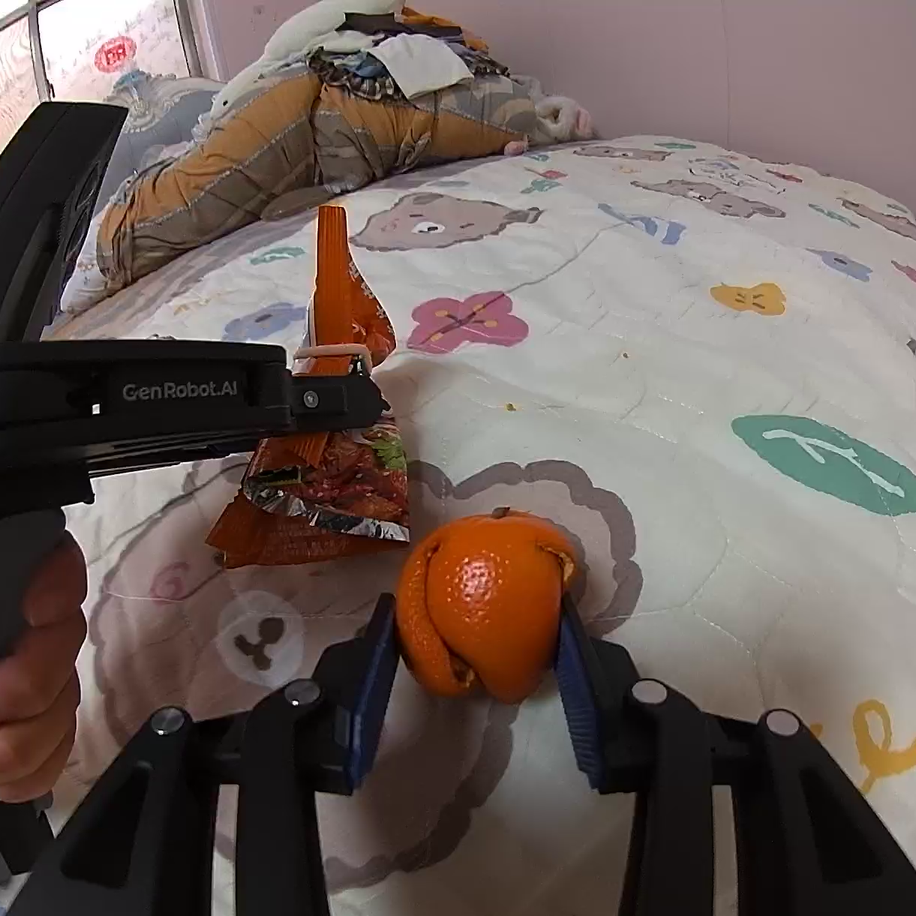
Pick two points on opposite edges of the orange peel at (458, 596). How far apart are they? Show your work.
Actual span ≈ 4.3 cm
Edges: (397, 580), (559, 625)
Apparent span = sqrt((559 - 397)^2 + (625 - 580)^2) = 168 px
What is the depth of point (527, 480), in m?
0.176
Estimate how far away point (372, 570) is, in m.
0.161
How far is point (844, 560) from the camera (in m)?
0.128
